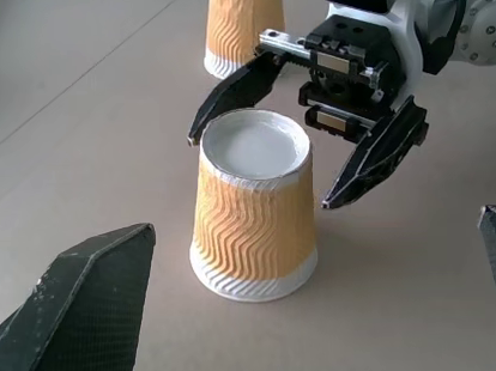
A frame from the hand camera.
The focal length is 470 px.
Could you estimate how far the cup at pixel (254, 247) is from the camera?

~24.4 cm.

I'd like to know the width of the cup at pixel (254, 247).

~6.1 cm.

